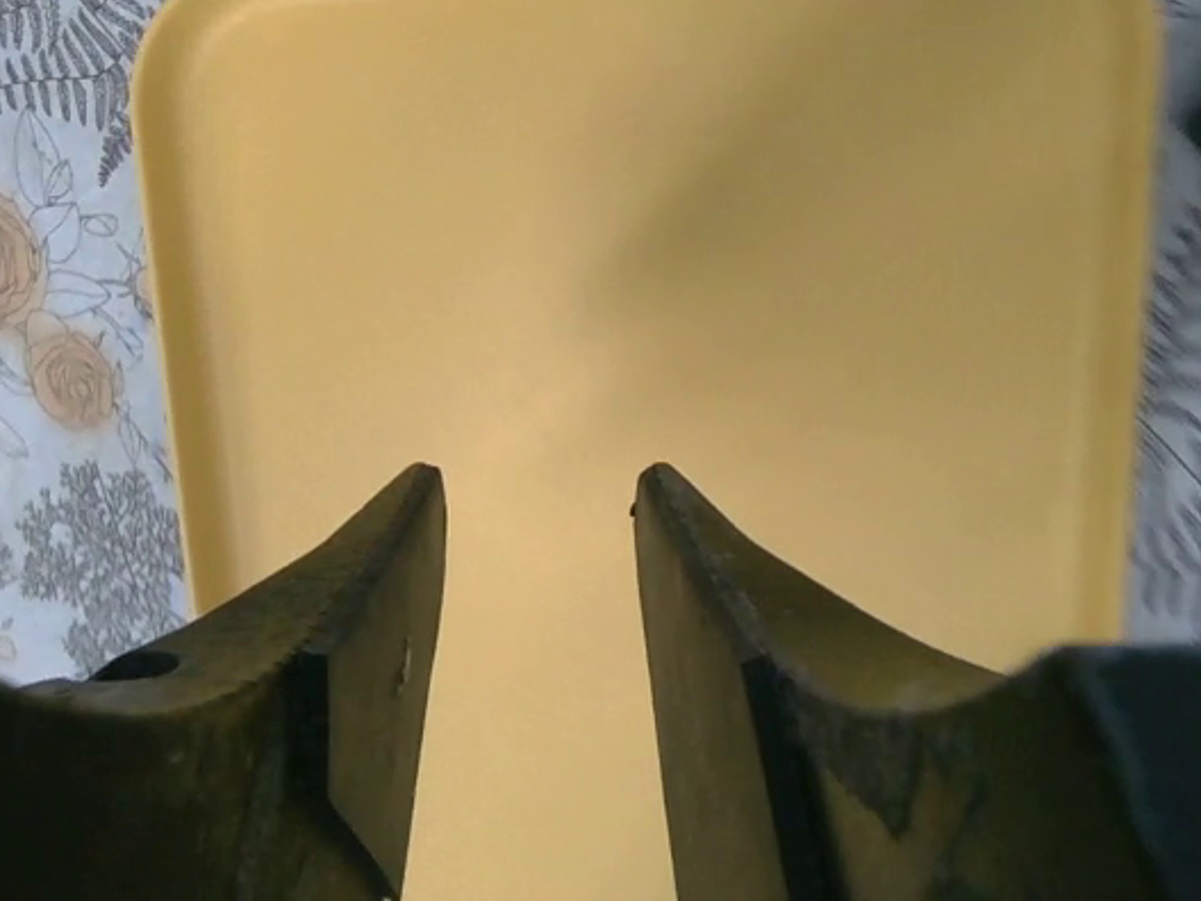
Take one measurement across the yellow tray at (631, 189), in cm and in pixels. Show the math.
Actual span ≈ 22.5 cm
Edges: (176, 456), (1135, 355)
Span in pixels = √((1135 − 176)² + (456 − 355)²) = 964 px
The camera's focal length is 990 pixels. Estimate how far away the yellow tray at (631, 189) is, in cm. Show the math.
Distance = focal length × actual span / span in pixels = 990 × 22.5 / 964 = 23.1 cm
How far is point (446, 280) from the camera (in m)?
0.24
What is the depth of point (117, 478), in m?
0.27
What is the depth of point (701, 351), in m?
0.23
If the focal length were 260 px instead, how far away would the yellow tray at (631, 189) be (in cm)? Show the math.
Distance = focal length × actual span / span in pixels = 260 × 22.5 / 964 = 6.1 cm
